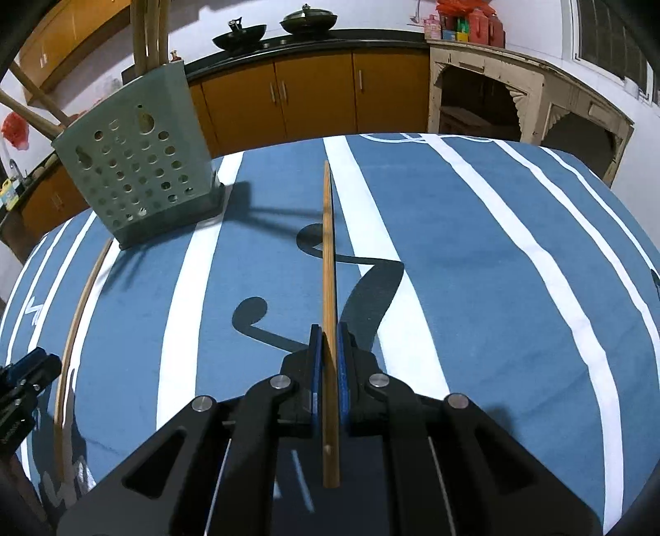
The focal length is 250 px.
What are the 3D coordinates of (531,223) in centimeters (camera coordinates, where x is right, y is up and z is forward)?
(18.7, 4.1, 17.9)

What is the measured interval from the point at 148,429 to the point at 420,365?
6.31 inches

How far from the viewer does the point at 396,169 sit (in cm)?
24.1

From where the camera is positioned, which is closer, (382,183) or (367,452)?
(367,452)

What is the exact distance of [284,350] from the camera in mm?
130

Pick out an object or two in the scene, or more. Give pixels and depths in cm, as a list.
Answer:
- pale green perforated utensil holder (136, 164): 15.2 cm
- pale carved cupboard (487, 103): 104.5 cm

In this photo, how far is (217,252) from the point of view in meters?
0.184

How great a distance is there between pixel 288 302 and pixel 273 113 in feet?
4.256

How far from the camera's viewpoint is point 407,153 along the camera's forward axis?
0.263 meters

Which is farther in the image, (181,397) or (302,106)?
(302,106)

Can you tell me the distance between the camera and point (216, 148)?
1.214 metres

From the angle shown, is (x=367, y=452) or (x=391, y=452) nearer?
(x=391, y=452)

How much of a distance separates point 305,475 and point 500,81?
39.63 inches

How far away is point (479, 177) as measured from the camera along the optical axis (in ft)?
0.750

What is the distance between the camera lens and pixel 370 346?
0.128 meters

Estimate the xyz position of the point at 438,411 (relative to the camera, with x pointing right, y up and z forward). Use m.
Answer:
(0.033, -0.044, 0.064)

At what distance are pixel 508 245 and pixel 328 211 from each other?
0.482 ft

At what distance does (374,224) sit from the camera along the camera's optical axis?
7.40 inches
